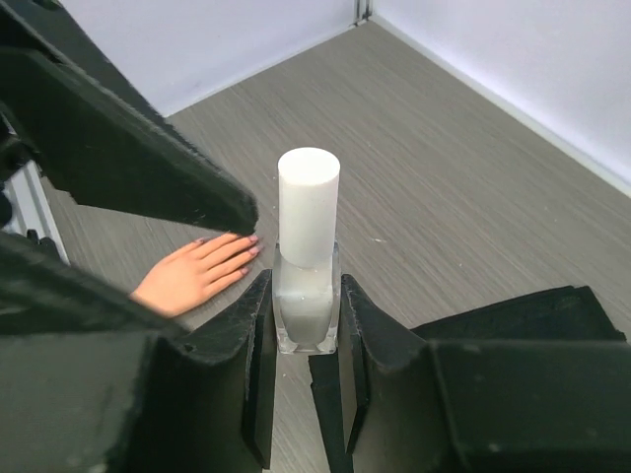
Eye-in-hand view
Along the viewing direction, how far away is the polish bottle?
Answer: 11.5 centimeters
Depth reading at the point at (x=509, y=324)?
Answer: 44.9 centimeters
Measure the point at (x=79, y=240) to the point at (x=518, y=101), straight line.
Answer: 73.5 centimeters
